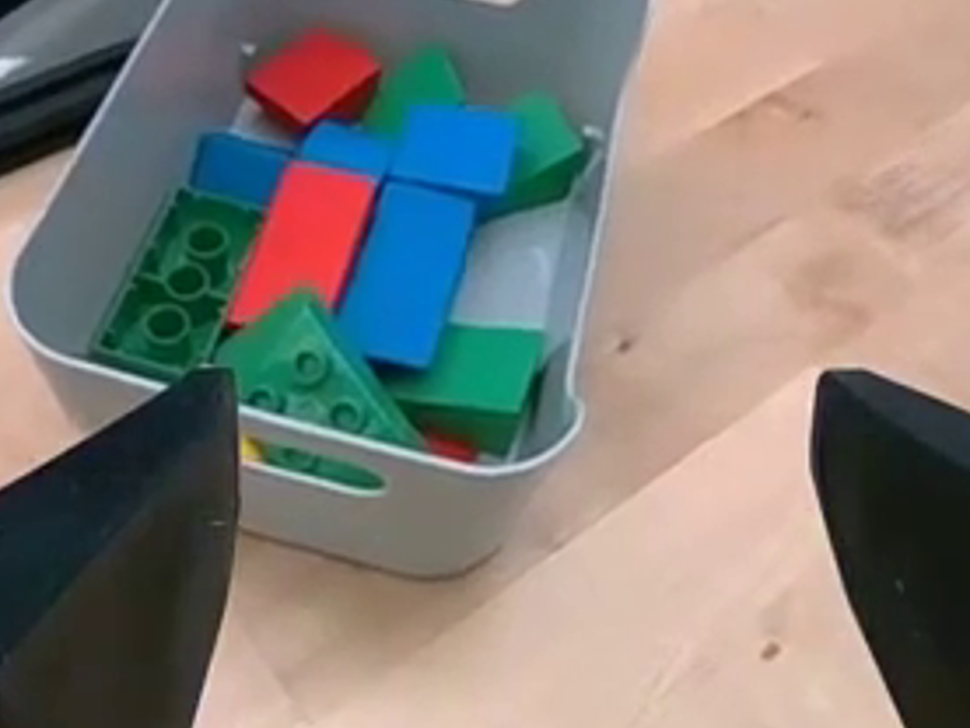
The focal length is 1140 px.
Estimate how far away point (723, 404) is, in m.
0.36
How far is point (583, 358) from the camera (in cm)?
36.3
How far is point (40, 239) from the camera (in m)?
0.28
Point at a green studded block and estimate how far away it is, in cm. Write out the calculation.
Location: (166, 320)
Edge pixels: (135, 267), (225, 306)
Span in the image = √((225 − 135)² + (306 − 267)²) = 98 px
Actual span ≈ 3.1 cm
Distance from the camera = focal length × actual span / span in the image = 1140 × 3.1 / 98 = 36.1 cm
